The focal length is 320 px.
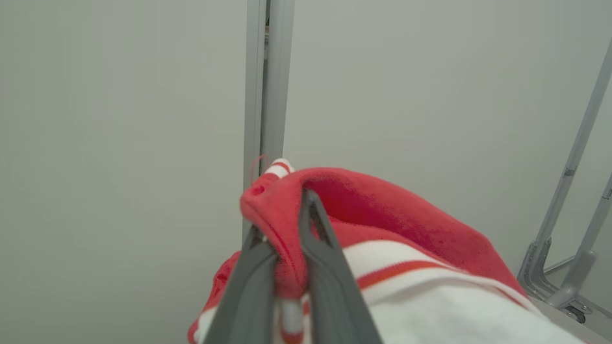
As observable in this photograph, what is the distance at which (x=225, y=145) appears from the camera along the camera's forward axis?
1.737 feet

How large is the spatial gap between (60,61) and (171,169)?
0.20 m

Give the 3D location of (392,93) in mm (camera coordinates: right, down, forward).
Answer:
(172, -157, 637)

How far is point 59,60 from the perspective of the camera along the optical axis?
0.41 m

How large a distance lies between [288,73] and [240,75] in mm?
82

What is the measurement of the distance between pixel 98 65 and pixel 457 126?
701 mm

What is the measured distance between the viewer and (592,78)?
899mm

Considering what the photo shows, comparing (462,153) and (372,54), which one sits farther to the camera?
(462,153)

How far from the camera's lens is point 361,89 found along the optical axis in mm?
608

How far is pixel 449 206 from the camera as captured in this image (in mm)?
794

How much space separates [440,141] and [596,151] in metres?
0.61

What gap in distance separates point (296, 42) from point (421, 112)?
12.26 inches

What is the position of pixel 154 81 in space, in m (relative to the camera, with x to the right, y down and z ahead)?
(-0.222, -0.133, 0.460)

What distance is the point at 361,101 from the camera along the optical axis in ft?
2.02

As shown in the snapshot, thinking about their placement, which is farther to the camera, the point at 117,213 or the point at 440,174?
the point at 440,174

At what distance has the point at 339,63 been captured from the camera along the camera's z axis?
1.883 feet

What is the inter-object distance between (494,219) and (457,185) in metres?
0.21

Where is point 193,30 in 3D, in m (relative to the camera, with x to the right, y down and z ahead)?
(-0.166, -0.208, 0.465)

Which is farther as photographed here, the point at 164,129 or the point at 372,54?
the point at 372,54

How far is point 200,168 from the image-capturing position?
0.52 metres

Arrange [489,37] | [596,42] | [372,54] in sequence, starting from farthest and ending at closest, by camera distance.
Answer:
[596,42] → [489,37] → [372,54]

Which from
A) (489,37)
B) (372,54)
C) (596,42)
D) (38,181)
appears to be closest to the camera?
(38,181)

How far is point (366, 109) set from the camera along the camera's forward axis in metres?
0.62
